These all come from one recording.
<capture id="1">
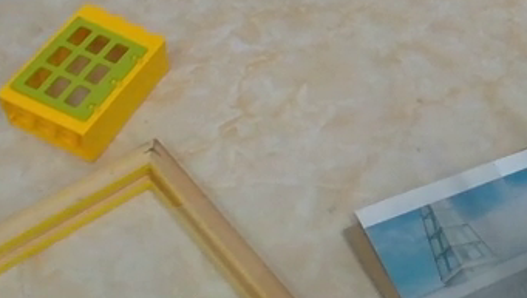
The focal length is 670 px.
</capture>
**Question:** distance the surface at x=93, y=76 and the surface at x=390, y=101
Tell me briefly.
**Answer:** About 21.3 cm, straight-line.

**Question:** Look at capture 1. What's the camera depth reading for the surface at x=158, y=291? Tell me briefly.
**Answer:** Around 43.2 cm.

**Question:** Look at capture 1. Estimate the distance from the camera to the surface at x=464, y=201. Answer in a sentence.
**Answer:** Its depth is about 47.1 cm.

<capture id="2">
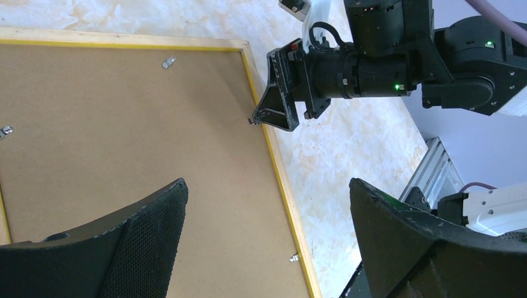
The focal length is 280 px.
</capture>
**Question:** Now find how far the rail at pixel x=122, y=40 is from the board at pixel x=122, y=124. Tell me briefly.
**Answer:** ~11.2 cm

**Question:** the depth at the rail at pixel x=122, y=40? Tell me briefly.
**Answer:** 35.1 cm.

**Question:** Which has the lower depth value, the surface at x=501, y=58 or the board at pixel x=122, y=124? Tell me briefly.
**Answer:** the surface at x=501, y=58

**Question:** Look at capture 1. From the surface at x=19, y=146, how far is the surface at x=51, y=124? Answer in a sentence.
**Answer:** My estimate is 3.6 cm.

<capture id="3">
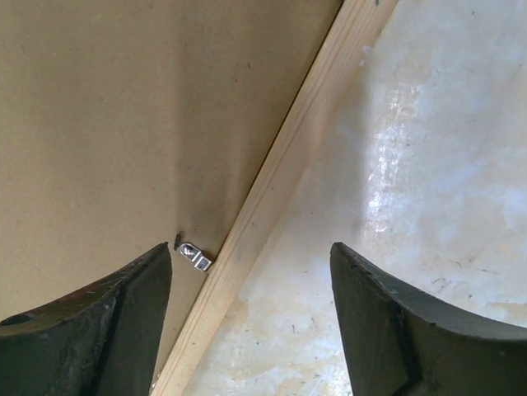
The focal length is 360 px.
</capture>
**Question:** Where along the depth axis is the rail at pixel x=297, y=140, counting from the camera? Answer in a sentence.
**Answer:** That's 14.8 cm.

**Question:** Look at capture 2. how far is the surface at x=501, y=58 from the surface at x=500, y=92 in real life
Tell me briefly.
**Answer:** About 3.2 cm.

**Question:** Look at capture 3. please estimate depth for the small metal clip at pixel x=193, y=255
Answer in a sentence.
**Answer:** Its depth is about 17.4 cm.

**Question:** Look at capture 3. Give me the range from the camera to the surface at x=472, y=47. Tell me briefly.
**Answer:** Around 12.9 cm.

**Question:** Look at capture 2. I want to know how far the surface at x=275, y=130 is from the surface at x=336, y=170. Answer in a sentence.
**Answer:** It comes to 14.9 cm.

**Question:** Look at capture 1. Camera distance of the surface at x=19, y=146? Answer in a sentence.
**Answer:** It's roughly 49.1 cm from the lens.

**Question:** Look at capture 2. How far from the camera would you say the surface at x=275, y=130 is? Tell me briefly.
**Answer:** 45.7 cm.

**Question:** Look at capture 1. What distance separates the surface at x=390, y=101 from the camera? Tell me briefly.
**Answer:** Somewhere near 52.5 cm.

